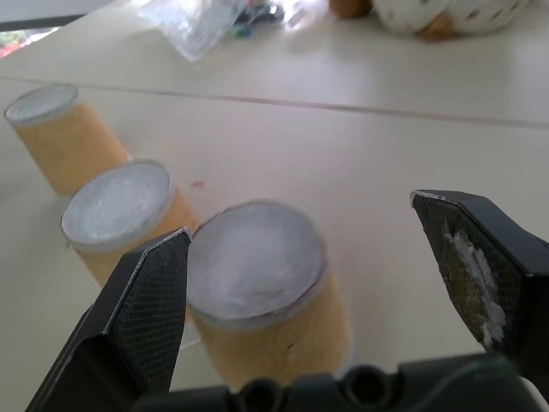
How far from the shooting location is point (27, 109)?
23.8cm

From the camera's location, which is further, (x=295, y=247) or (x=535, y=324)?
(x=295, y=247)

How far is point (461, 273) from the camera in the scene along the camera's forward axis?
76 millimetres

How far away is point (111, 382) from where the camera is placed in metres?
0.06

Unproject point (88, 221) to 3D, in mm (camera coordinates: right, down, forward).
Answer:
(-79, 7, 147)

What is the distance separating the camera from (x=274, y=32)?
0.50m

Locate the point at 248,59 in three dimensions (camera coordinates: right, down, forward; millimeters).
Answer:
(-29, -193, 446)

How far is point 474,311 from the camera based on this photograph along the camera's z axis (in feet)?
0.24

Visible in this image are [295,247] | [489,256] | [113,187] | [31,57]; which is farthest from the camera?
[31,57]

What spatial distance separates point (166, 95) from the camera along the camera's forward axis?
0.40m

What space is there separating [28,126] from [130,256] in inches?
8.79

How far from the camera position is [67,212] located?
15.3 cm

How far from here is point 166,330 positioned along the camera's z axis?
0.257ft

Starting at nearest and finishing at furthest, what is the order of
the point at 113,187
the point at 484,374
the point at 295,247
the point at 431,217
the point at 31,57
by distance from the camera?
the point at 484,374 < the point at 431,217 < the point at 295,247 < the point at 113,187 < the point at 31,57

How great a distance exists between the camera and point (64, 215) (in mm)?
152

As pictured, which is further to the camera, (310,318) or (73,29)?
(73,29)

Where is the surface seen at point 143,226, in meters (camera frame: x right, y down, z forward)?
(-0.053, 0.009, 0.141)

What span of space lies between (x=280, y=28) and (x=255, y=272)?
49.0cm

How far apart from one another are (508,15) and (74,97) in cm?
42.1

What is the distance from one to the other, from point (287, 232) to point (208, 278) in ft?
0.11

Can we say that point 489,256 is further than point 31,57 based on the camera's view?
No

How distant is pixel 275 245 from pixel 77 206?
9.7 cm
